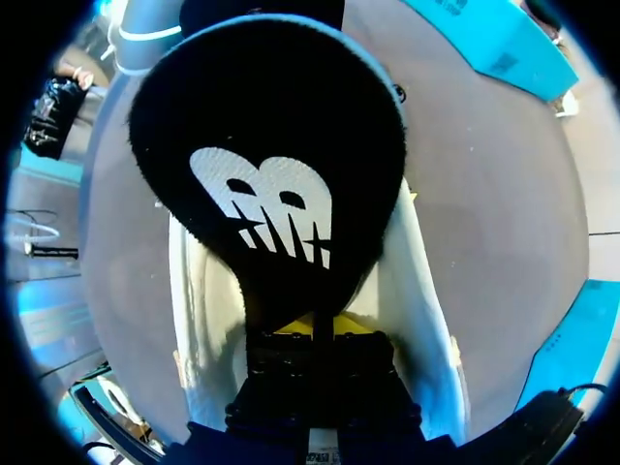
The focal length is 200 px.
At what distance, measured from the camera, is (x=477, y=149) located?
139 mm

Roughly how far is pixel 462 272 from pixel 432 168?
0.088 meters

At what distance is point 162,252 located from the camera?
0.138m

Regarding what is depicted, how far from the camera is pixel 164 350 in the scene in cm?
13.5

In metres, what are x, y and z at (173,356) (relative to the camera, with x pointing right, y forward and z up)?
(-0.147, 0.135, -0.116)

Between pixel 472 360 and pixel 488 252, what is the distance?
0.110 metres

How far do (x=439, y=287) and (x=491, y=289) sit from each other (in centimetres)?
6.6

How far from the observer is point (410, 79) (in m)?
0.140

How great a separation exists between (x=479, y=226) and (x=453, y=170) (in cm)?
5.2

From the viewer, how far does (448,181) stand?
13.8 centimetres

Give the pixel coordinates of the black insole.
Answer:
(271, 185)

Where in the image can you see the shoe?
(262, 116)

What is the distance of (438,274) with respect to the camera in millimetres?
137

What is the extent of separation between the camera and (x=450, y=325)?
13.6cm

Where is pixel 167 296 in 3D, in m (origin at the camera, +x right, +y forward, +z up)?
(-0.139, 0.137, -0.052)

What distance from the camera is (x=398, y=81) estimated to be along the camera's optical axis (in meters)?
0.140
